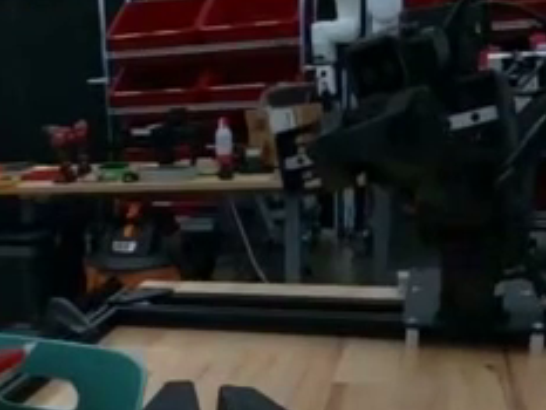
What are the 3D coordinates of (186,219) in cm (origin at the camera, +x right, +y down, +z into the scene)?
(-39.9, 6.6, 342.3)

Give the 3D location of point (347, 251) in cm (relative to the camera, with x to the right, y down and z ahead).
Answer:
(33.0, 22.4, 360.6)

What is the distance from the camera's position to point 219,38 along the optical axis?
3.871 meters

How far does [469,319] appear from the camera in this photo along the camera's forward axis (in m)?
0.744

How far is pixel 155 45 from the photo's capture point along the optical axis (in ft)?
12.855

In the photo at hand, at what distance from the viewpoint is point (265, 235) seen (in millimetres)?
3585

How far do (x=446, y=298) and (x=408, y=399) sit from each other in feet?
0.509

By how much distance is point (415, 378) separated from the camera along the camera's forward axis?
67.0 cm

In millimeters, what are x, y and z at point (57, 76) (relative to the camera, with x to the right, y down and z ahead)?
(-1242, -739, 4316)

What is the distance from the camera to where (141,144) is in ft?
11.687

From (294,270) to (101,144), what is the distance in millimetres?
1421

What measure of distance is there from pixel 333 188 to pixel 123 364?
0.870 feet

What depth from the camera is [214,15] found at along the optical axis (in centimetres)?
399.4

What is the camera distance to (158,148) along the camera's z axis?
354.4 cm

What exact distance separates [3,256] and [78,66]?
5.016 ft

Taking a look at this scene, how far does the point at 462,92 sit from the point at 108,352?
1.064 feet

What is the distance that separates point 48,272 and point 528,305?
8.976 ft

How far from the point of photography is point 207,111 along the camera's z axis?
12.014 ft
